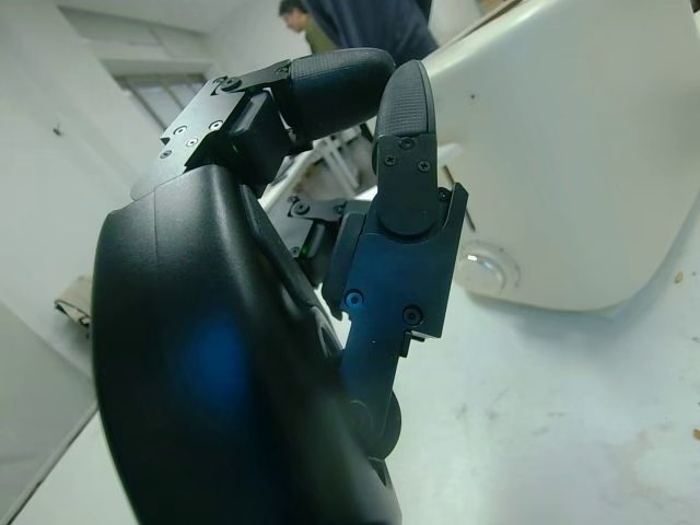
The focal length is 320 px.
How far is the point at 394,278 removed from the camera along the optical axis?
0.251 ft

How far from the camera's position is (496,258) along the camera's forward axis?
19.1 centimetres

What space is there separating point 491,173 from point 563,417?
130 millimetres

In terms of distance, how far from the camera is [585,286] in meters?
0.178

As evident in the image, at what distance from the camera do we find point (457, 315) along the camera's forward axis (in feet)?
0.855

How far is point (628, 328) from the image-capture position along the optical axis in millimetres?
178

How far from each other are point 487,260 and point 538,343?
0.064 meters

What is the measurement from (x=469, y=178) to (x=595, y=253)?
0.247 ft

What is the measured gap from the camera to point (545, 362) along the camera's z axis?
192mm

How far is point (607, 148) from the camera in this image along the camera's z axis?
0.145 meters

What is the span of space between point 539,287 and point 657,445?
0.087 m

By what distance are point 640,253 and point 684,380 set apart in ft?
0.211

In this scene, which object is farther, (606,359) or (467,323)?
(467,323)

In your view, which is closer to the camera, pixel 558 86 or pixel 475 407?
pixel 558 86

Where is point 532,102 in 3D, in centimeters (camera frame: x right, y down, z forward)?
(8.0, -6.4, 13.7)

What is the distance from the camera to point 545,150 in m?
0.146

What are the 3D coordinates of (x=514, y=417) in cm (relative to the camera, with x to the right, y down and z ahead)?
(9.6, 9.1, 18.0)

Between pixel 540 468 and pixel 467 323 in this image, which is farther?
pixel 467 323

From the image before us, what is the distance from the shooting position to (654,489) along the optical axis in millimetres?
124

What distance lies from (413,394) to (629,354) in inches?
4.99

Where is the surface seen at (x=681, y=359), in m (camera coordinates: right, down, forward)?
(0.164, 0.051, 0.152)
